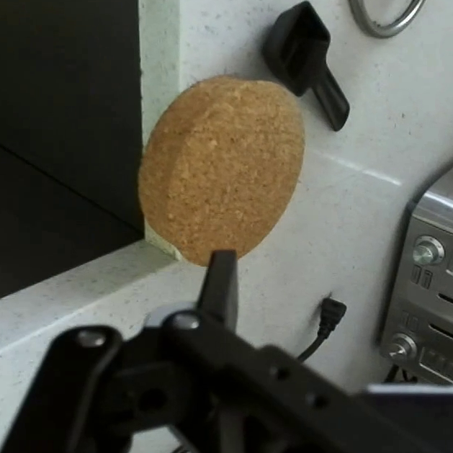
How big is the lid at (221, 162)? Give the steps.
Real size ~ 10.7 cm
Edge pixels: (197, 265), (242, 78)
Size in pixels = sqrt((242 - 197)**2 + (265 - 78)**2) = 192 px
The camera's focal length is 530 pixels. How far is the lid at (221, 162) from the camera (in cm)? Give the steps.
Depth = focal length * real size / size in pixels = 530 * 10.7 / 192 = 29.5 cm
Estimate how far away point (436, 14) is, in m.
0.490
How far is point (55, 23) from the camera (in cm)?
35.2
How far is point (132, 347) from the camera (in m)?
0.112
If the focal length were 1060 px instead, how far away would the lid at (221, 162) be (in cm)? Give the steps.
Depth = focal length * real size / size in pixels = 1060 * 10.7 / 192 = 59.1 cm
